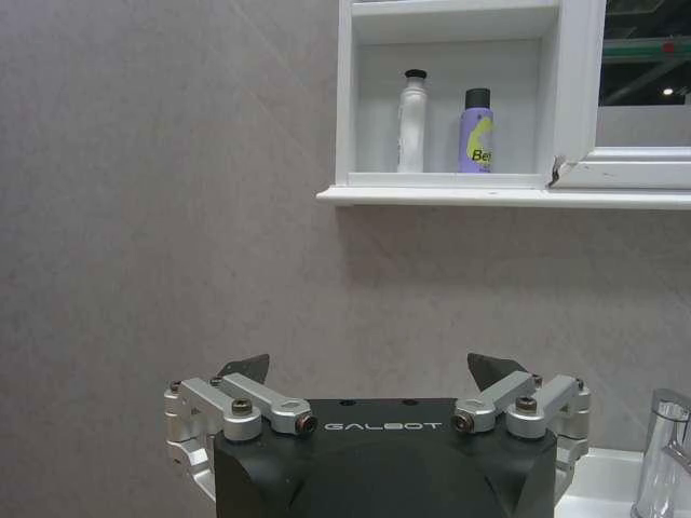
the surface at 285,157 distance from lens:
26.8 inches.
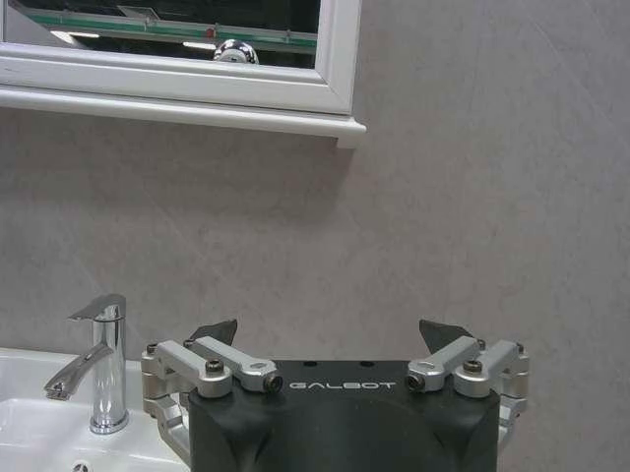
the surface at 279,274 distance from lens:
22.9 inches.
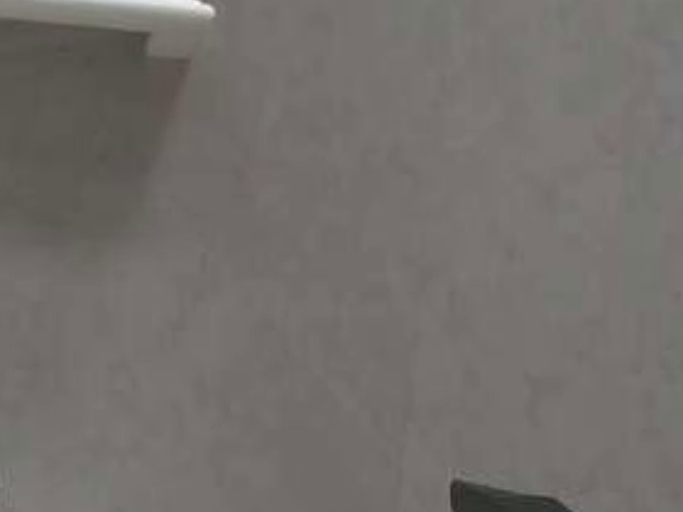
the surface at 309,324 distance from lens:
24.4 inches.
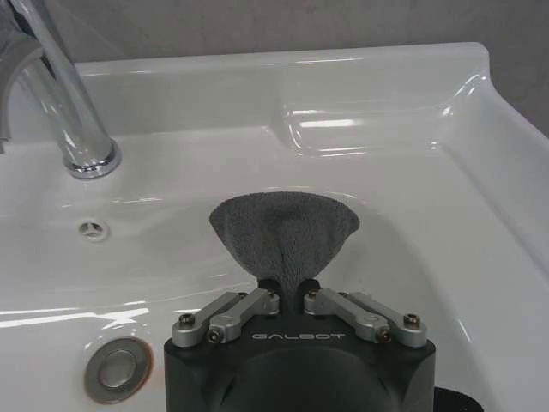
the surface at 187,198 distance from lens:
11.8 inches.
